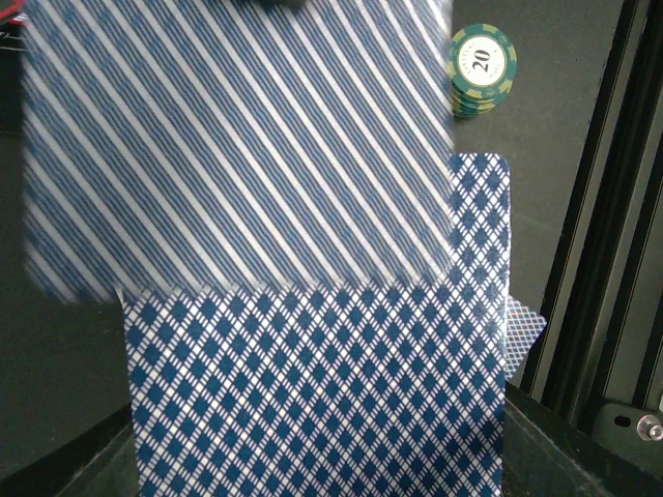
### Between the spot at (x=513, y=258) and the spot at (x=489, y=354), which is further from where the shot was taken?
the spot at (x=513, y=258)

### Can you tell how far the spot at (x=348, y=474) is from the camera, in m?
about 0.067 m

### Can you tell how far the spot at (x=364, y=420) is from the camera, in m?
about 0.067 m

### Where along the depth axis is the spot at (x=453, y=286), counting from the camera, in m?
about 0.066 m

### From the spot at (x=453, y=286), how far is the spot at (x=513, y=258), in m?
about 0.205 m

